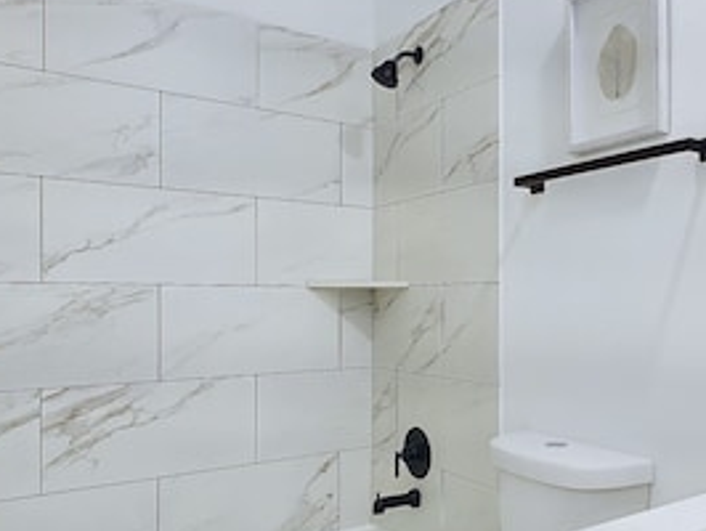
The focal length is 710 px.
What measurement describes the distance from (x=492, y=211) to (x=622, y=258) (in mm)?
474

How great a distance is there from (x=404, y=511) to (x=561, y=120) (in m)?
1.31

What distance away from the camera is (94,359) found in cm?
212

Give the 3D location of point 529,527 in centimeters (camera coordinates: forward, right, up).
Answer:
(146, 39, -57)

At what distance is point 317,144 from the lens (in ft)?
8.01

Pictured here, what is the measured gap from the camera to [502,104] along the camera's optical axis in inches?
73.3

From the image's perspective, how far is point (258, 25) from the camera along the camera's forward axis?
239 cm

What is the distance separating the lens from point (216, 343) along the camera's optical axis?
2257 millimetres

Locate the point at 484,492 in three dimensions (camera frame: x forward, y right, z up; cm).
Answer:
(184, 36, -62)

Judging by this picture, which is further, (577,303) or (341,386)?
(341,386)

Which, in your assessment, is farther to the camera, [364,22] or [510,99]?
[364,22]

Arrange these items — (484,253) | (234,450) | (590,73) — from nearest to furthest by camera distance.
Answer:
(590,73), (484,253), (234,450)

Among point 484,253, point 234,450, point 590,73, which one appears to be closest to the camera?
point 590,73

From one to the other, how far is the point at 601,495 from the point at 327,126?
1.54m

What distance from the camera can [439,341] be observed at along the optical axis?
2.09m

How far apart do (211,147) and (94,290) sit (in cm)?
53

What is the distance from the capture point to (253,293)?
2.32 m

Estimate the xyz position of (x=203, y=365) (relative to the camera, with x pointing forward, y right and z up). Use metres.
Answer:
(2.23, -0.42, -0.31)

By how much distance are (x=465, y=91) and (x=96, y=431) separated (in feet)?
4.53

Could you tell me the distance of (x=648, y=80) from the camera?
4.61 feet

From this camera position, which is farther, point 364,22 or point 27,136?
point 364,22

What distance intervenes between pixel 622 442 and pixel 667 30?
867 millimetres

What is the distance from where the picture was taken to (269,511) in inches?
89.2
